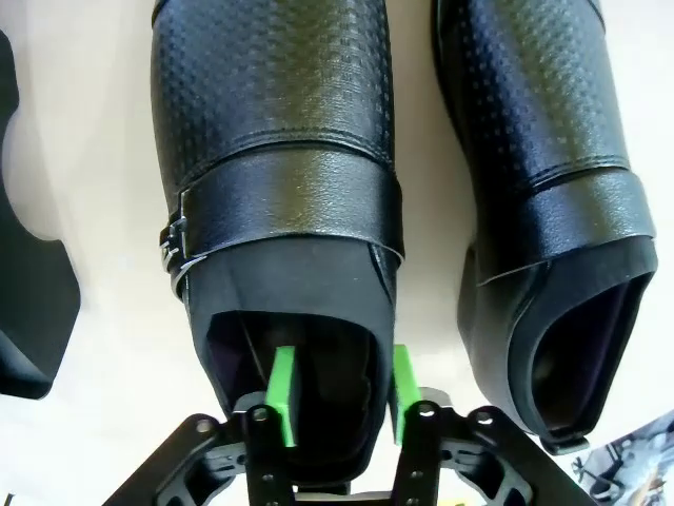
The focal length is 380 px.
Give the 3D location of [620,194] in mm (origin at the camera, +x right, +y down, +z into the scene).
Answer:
(93, -21, 100)

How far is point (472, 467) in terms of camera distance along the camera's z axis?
9.0 centimetres

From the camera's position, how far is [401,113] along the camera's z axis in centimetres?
16.3

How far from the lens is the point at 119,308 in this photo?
0.20m

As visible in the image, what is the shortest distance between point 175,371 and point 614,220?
0.818 ft

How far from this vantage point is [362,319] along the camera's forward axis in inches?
3.88

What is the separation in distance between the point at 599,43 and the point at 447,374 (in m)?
0.22

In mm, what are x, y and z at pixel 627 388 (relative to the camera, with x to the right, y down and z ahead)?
(308, 136, 306)

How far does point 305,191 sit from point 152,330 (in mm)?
167

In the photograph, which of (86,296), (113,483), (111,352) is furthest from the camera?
(113,483)

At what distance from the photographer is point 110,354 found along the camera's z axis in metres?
0.22

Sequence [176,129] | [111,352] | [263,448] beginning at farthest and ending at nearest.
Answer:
[111,352], [176,129], [263,448]

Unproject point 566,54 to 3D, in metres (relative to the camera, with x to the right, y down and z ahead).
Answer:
(0.082, -0.073, 0.105)

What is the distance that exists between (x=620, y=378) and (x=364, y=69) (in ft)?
1.23

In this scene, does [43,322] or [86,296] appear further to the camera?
[86,296]

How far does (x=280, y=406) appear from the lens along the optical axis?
105mm

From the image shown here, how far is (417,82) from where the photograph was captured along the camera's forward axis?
0.16 meters

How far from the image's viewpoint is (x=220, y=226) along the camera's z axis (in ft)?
0.32

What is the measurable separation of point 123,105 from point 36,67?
0.193ft

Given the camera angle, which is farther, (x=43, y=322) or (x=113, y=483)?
(x=113, y=483)

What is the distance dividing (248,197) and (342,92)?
40mm

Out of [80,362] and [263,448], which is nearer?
[263,448]

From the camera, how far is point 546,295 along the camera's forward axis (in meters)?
0.11
